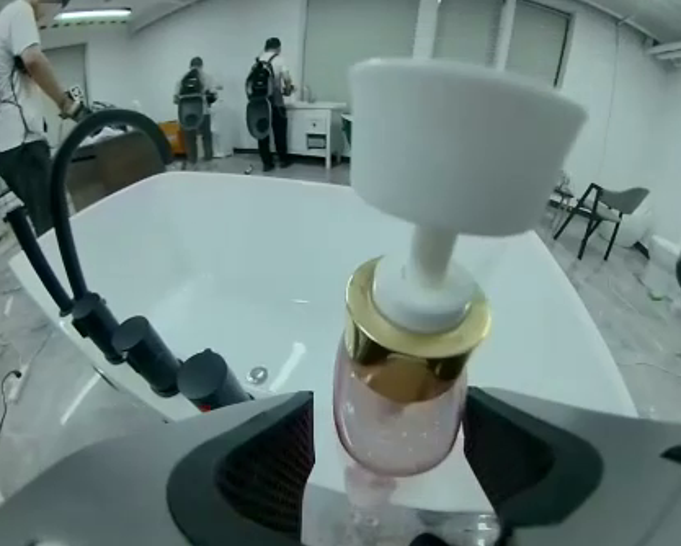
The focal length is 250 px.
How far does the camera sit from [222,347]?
0.829 m

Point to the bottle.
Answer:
(405, 381)

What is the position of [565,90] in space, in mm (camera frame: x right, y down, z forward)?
(2635, -2282, 1810)

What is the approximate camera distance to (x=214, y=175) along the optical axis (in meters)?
0.895

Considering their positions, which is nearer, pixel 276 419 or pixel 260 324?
pixel 276 419

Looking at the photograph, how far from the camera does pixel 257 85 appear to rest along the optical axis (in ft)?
7.936

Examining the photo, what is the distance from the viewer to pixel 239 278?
101.7 centimetres

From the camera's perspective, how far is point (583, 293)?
1266 millimetres

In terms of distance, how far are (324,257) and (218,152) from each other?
3.793 m

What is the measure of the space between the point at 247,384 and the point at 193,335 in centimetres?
30.7

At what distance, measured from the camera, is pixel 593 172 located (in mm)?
2101

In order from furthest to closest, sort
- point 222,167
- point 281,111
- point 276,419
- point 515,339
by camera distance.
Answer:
point 222,167, point 281,111, point 515,339, point 276,419

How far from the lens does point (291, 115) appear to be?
2795mm

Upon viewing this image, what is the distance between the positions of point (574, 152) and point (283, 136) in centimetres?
378.7

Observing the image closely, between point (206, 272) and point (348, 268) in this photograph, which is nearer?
point (348, 268)

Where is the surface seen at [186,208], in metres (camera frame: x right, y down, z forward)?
(-0.656, -0.268, 0.975)

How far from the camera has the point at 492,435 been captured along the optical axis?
5.9 centimetres

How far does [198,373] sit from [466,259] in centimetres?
75.2
